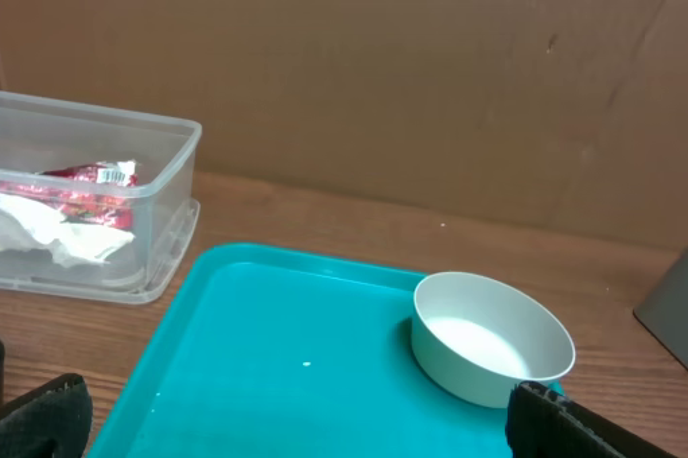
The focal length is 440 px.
Relative to the gripper, the tray @ [280, 395] is on the left.
Carrying the tray @ [280, 395] to the red snack wrapper @ [89, 208] means a horizontal move to the left in the frame.
Vertical direction in the photo, the tray @ [280, 395] to the red snack wrapper @ [89, 208]: up.
